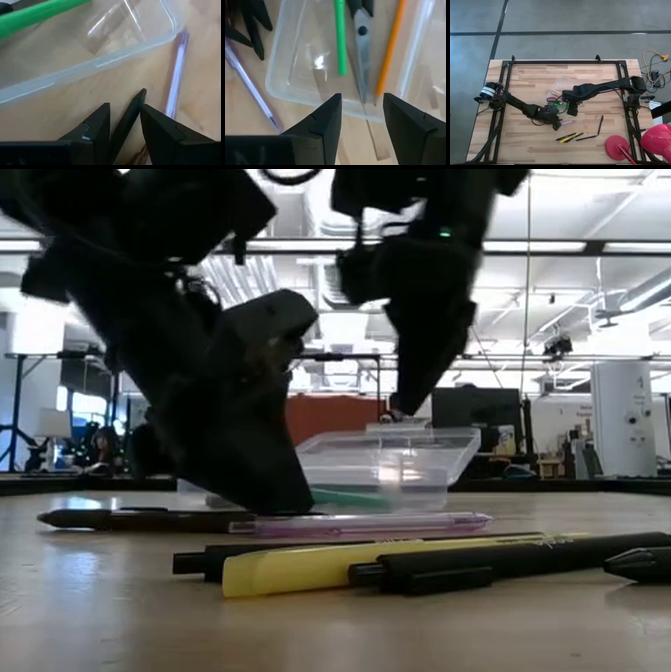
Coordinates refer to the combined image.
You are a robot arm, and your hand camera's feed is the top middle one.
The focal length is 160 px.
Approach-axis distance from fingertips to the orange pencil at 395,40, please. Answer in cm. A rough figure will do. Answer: Looks like 9 centimeters.
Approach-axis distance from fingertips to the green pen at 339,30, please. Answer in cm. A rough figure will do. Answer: Looks like 8 centimeters.
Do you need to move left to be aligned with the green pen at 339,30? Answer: yes
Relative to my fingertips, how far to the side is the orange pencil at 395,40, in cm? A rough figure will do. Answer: Approximately 4 centimeters to the right.
